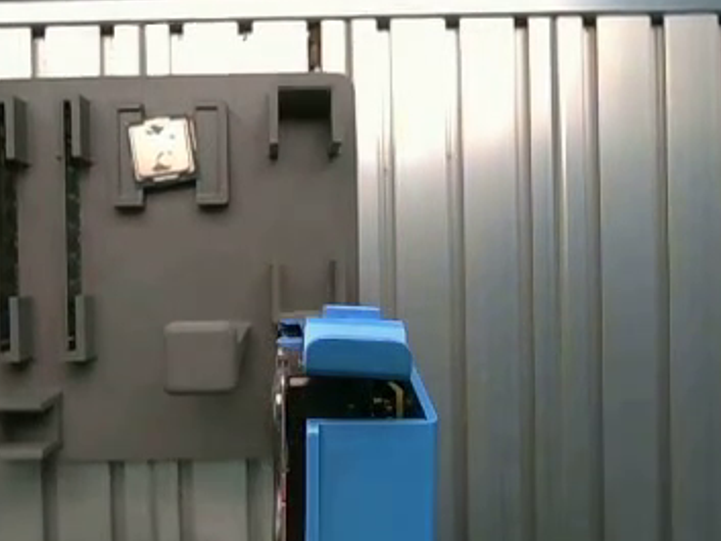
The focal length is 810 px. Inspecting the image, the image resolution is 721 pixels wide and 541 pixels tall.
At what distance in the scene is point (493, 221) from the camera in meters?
0.476

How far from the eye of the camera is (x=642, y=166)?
0.484m

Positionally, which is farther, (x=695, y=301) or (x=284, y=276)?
(x=695, y=301)

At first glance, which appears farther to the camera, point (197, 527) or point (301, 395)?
point (197, 527)

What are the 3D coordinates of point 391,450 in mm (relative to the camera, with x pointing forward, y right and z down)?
(118, 4, 26)

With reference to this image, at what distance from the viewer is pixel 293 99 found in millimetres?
446

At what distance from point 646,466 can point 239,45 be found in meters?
0.339

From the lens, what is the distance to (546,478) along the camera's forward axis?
0.475 meters

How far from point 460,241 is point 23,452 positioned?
267mm

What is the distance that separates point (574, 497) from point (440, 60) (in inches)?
10.44

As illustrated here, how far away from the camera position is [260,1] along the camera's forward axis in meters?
0.465

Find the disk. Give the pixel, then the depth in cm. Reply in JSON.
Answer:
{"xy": [366, 470], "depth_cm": 11.8}

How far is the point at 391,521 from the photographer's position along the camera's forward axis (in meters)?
0.118

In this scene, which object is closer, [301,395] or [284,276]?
[301,395]

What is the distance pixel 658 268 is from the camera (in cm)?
48.4

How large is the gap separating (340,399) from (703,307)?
411 millimetres

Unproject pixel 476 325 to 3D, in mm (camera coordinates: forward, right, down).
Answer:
(473, 66, 32)

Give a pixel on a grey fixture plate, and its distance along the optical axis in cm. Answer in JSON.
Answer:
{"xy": [172, 266], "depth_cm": 44.9}

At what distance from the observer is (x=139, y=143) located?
0.437m
